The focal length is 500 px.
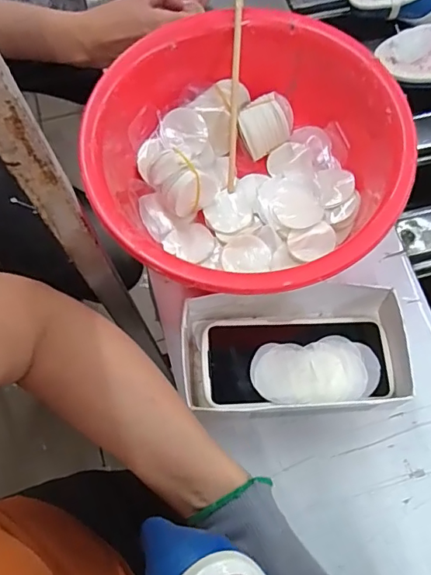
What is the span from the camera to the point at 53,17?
543mm

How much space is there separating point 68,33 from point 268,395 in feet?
1.389

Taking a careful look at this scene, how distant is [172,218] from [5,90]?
226 mm

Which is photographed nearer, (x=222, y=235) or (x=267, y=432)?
(x=267, y=432)

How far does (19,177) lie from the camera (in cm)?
37.1

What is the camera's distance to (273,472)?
423 millimetres

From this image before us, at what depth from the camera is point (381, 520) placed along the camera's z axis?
0.401 meters

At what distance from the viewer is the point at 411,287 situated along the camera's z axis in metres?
0.488

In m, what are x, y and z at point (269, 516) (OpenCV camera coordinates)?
(0.034, 0.142, 0.298)

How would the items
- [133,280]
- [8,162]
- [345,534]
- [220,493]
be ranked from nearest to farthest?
[220,493] → [8,162] → [345,534] → [133,280]

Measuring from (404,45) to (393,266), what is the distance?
11.09 inches

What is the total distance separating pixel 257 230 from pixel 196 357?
13.9 centimetres

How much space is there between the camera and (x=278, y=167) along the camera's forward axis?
541 mm

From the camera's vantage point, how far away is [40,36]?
1.772 feet

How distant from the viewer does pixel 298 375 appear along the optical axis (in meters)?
0.427

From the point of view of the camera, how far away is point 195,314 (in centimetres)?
46.2

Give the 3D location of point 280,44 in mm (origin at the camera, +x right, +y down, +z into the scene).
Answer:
(66, -234, 506)

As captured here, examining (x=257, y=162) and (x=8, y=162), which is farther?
(x=257, y=162)

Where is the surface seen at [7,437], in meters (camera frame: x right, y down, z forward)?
(-0.503, 0.369, 1.237)

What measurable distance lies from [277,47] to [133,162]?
0.594ft

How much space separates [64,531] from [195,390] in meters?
0.152

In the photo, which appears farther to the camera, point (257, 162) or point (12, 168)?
point (257, 162)

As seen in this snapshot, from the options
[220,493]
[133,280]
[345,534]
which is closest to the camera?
[220,493]
